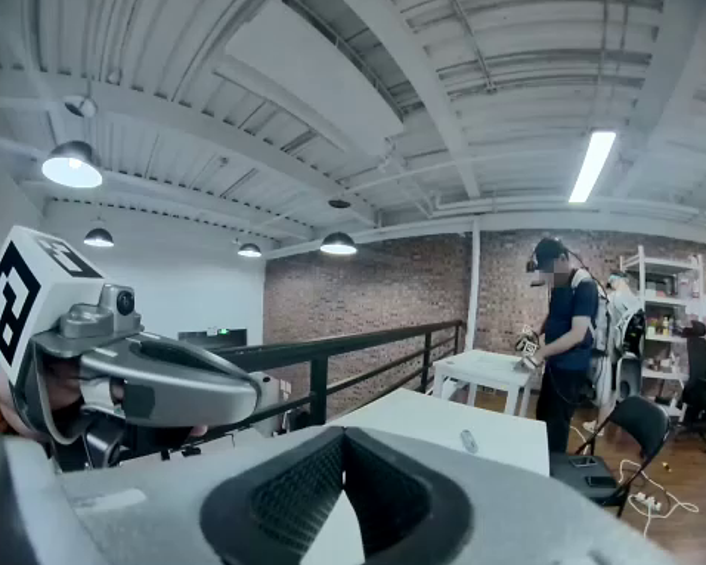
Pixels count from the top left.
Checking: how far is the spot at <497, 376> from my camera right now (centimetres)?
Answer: It's about 109.8 centimetres away.
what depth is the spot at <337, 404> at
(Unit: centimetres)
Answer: 427.3 centimetres.
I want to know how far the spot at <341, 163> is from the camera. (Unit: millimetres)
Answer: 2757 millimetres, roughly.
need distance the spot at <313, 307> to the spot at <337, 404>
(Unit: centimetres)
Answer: Just about 219.0 centimetres.
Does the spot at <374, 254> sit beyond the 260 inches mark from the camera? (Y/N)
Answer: N
